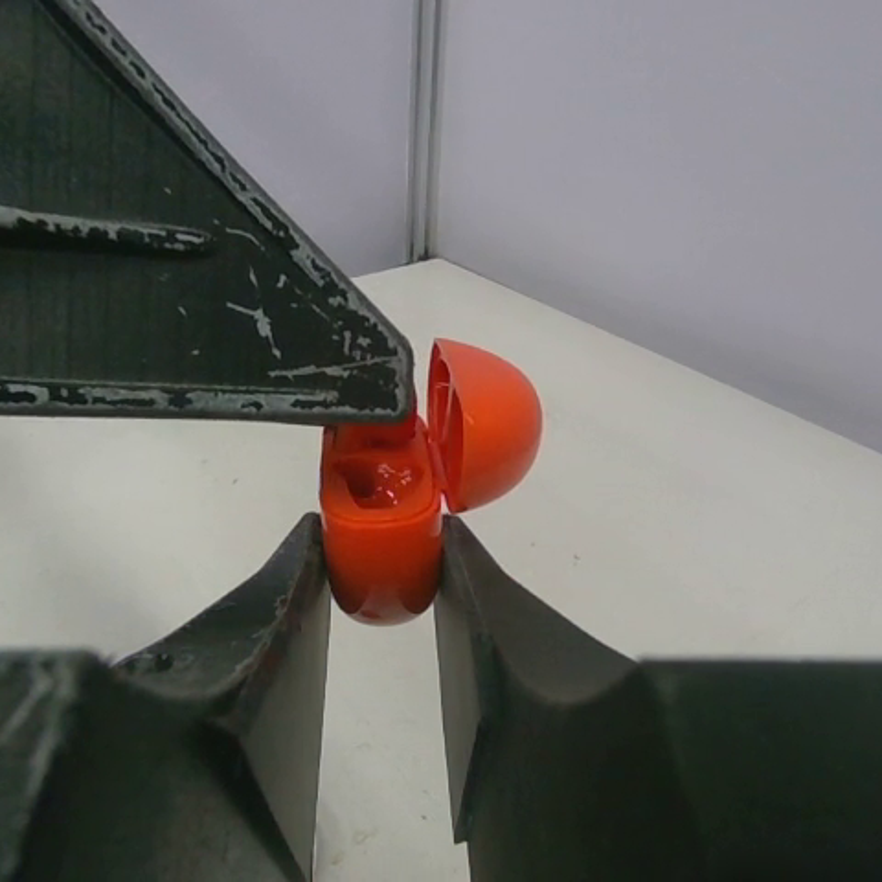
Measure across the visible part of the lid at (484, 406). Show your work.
Real size ≈ 2.6 cm
Edge pixels: (484, 351), (484, 502)
Size in the image = 502 - 351 = 151 px
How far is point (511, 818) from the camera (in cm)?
6.5
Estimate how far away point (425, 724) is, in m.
0.341
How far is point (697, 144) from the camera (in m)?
0.618
